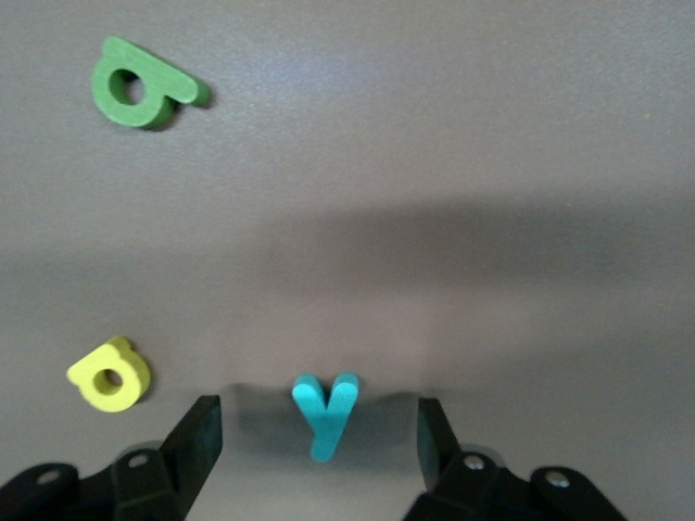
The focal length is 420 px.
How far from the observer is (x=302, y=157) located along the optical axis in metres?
0.140

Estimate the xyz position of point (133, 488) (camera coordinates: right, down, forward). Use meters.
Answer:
(-0.052, 0.055, 0.100)

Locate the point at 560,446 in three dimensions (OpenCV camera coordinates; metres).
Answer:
(0.079, 0.069, 0.157)

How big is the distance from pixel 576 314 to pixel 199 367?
13.9 cm

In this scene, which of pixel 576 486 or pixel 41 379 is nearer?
pixel 576 486

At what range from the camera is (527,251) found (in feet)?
0.466

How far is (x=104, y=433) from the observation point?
169 millimetres

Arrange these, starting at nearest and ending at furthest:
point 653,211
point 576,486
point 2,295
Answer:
point 576,486 < point 653,211 < point 2,295

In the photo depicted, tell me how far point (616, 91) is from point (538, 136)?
0.086 ft

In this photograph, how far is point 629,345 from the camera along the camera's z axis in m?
0.146

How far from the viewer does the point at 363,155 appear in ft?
0.456

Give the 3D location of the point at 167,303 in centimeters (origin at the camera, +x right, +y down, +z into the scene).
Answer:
(-6.8, 1.5, 15.5)

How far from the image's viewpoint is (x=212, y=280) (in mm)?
152

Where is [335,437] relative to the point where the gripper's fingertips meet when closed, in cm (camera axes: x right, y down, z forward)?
(0.5, 0.5, -0.9)

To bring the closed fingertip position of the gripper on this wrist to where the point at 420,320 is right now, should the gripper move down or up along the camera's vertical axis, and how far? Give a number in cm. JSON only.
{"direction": "up", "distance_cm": 3.9}

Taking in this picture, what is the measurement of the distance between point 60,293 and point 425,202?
0.457 feet

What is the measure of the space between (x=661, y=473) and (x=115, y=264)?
217mm

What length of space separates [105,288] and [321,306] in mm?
81

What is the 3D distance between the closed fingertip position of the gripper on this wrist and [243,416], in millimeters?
31

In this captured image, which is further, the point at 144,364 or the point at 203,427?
the point at 144,364

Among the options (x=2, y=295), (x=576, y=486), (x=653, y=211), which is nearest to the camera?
(x=576, y=486)

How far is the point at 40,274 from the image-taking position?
0.156 meters

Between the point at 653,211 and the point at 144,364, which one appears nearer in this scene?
the point at 653,211

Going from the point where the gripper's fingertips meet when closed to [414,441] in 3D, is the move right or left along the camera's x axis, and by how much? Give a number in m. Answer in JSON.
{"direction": "right", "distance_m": 0.035}

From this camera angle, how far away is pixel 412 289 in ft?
0.484

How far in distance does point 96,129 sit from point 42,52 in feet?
0.095

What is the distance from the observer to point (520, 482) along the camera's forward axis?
0.109 metres
